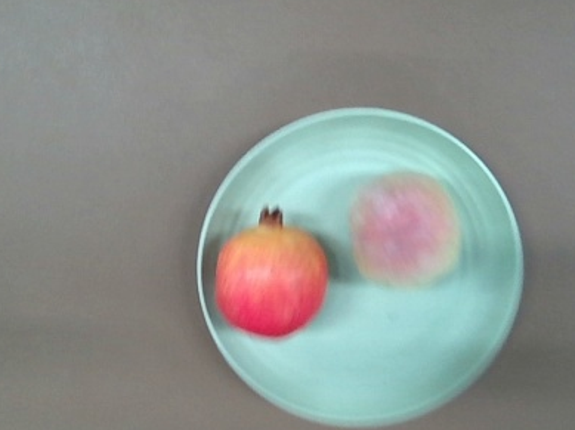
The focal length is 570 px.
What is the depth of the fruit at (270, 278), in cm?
35.7
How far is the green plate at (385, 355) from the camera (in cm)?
40.5
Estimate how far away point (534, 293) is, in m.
0.423
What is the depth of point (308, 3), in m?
0.393
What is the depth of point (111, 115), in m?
0.414
